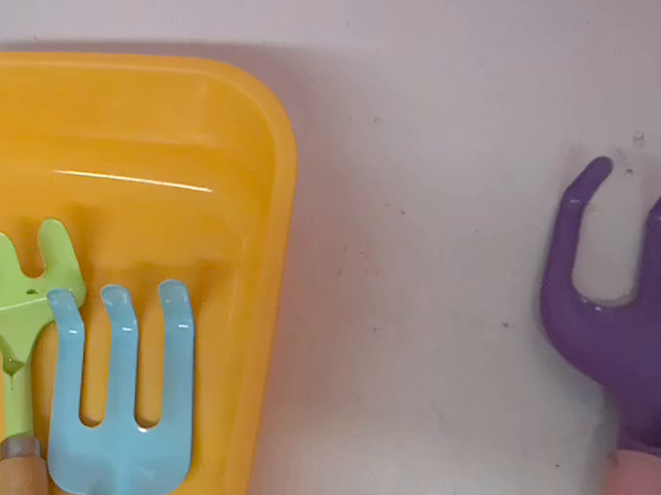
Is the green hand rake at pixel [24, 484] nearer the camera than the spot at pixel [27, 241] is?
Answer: Yes.
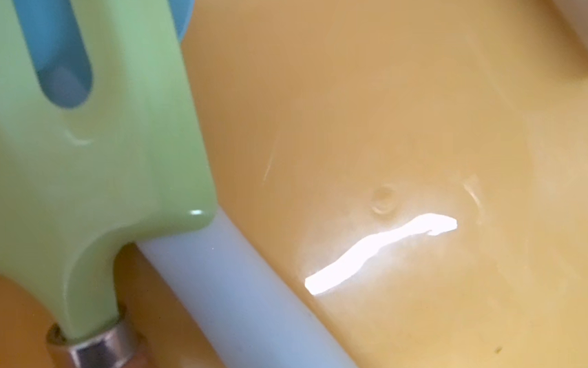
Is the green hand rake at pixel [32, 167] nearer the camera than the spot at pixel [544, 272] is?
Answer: Yes.
